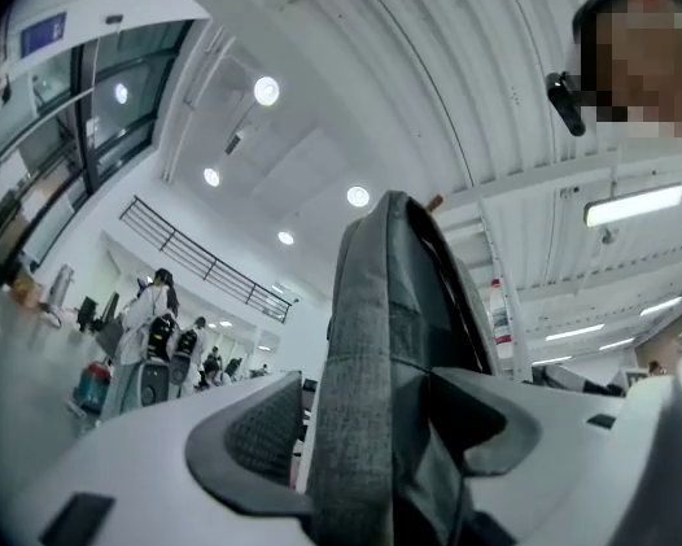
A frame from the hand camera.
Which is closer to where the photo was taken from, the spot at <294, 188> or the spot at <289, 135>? It's the spot at <289, 135>.
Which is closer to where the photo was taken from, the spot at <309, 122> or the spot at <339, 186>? It's the spot at <309, 122>.
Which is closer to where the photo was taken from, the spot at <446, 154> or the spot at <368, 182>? It's the spot at <446, 154>.
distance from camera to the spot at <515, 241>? I'd estimate 1.46 meters.
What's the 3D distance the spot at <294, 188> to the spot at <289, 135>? Just about 0.57 meters.
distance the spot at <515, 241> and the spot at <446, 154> About 1.13 meters, straight-line.
